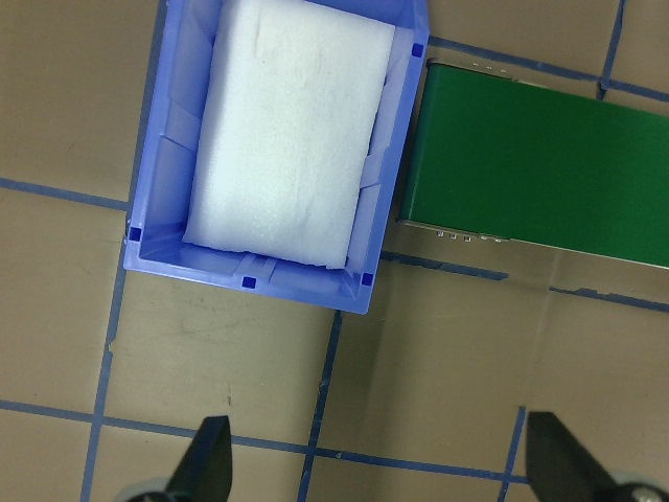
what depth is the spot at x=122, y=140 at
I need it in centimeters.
50.6cm
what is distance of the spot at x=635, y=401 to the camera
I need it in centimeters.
59.1cm
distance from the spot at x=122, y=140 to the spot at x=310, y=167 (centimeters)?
20.0cm
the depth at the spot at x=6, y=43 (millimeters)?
486mm
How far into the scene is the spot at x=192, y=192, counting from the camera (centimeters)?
48.6cm
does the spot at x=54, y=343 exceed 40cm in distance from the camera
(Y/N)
Y
